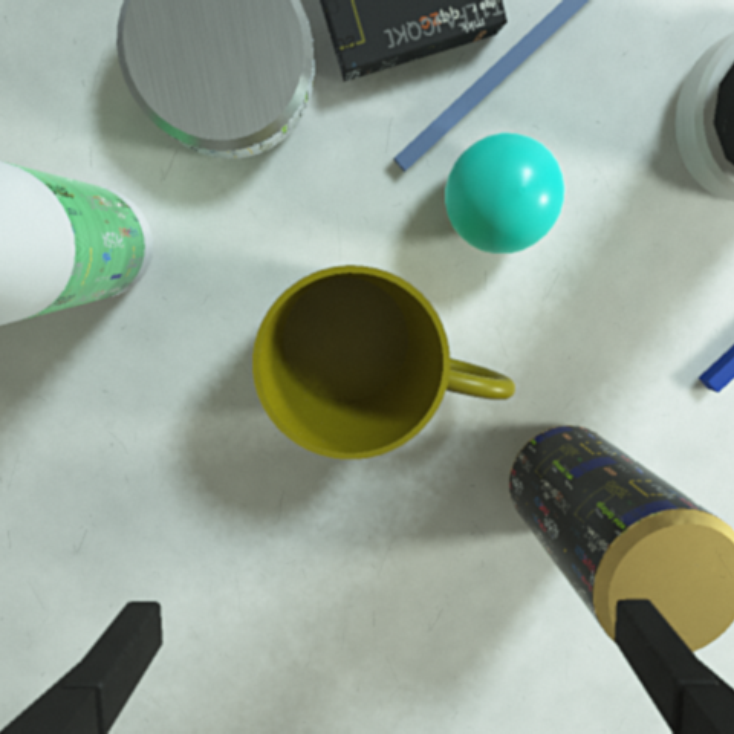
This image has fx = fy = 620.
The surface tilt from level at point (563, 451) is 90 degrees.
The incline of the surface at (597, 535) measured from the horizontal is 90 degrees.
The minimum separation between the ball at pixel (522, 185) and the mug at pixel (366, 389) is 37 millimetres.
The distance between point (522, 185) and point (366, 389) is 134 millimetres.
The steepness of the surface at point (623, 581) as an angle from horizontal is 0 degrees.
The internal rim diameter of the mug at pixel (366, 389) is 79 millimetres.
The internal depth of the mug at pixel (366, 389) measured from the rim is 69 millimetres.
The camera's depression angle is 78 degrees.
